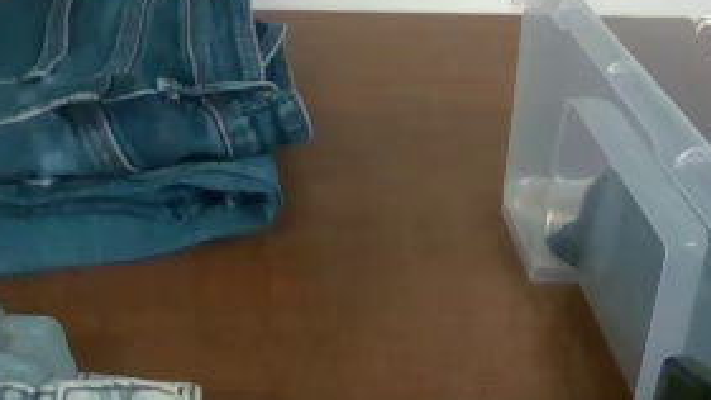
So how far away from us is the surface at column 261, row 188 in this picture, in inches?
14.8 in
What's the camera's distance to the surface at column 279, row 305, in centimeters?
36.1 cm
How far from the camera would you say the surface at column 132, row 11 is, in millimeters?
461 mm
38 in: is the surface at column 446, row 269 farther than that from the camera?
no
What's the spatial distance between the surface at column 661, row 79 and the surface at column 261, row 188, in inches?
8.0 in
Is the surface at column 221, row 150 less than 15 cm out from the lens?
no
